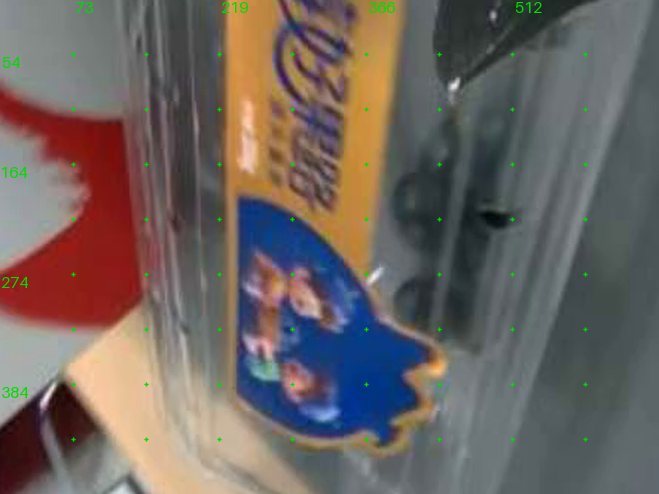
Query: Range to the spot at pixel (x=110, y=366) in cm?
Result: 57
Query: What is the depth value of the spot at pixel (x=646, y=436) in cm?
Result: 20
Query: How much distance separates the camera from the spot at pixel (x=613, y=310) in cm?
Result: 18
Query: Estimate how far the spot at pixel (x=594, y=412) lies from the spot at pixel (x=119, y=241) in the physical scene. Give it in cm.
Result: 20
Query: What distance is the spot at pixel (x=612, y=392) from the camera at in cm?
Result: 20
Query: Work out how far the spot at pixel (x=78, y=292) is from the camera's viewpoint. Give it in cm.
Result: 31
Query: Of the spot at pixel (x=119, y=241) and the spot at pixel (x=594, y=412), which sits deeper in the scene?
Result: spot at pixel (x=119, y=241)
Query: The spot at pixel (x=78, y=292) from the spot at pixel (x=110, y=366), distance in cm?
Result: 27
